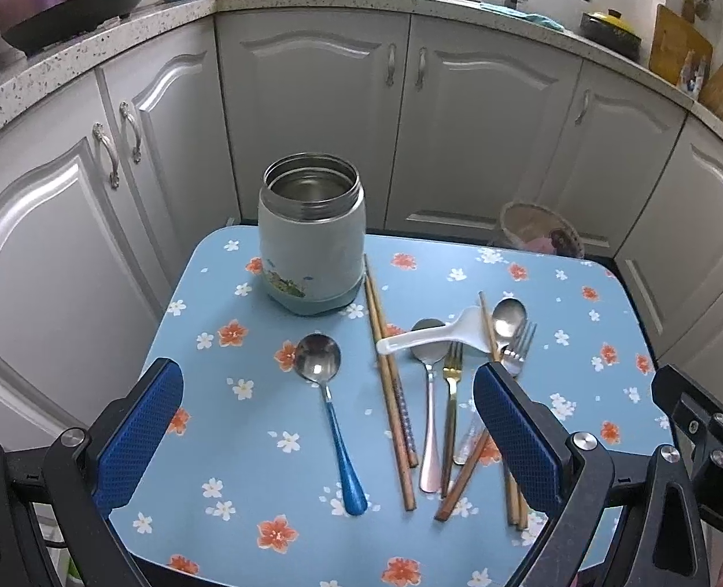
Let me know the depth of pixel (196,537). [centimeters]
20.7 cm
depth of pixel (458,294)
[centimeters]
38.7 cm
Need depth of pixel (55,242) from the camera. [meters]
0.311 m
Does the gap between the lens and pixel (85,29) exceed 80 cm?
no
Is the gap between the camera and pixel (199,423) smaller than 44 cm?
yes
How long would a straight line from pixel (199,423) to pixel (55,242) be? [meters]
0.291 m
